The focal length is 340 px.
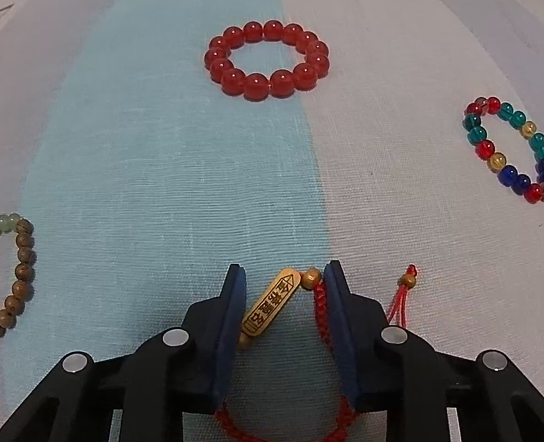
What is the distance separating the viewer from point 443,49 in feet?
0.62

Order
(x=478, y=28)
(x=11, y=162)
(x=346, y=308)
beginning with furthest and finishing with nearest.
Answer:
1. (x=478, y=28)
2. (x=11, y=162)
3. (x=346, y=308)

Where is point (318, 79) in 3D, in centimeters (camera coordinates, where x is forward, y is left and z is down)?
(17.1, -2.5, -7.7)

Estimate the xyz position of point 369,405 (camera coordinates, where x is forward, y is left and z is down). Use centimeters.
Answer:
(6.4, -2.1, 4.1)

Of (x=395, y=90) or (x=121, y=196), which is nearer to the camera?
(x=121, y=196)

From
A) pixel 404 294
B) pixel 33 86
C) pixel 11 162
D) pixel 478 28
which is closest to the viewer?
pixel 404 294

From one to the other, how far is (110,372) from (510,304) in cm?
15.0

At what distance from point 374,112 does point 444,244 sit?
0.08 metres

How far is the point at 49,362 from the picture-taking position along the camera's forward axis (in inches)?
4.19

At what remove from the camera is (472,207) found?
0.14 meters

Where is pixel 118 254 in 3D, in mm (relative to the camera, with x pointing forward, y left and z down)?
(127, 62, 15)

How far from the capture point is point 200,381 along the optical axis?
6.7cm

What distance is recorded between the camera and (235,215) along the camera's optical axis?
0.445 feet

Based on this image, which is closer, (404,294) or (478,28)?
(404,294)

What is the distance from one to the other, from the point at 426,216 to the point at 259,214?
0.07 meters

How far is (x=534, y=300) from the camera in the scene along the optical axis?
0.12 metres

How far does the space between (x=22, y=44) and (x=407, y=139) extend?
1.035ft

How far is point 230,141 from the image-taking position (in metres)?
0.15

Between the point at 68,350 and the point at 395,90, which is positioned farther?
the point at 395,90

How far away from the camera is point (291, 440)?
9.9 centimetres

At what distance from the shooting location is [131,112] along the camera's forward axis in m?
0.16

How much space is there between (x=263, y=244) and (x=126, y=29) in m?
0.19

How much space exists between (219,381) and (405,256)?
9.0cm
